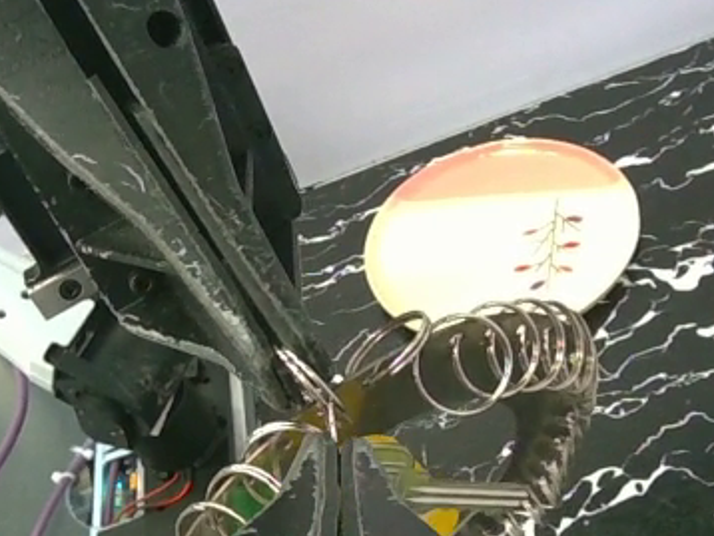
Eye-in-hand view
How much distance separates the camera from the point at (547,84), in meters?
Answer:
Close to 0.735 meters.
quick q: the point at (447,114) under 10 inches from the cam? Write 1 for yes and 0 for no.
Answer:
0
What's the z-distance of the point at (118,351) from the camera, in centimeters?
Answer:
Its depth is about 47.5 centimeters.
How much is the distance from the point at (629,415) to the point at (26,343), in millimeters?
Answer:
My estimate is 369 millimeters.
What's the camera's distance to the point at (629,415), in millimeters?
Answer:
483 millimeters or so.
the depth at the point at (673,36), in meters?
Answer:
It's about 0.721 meters away.
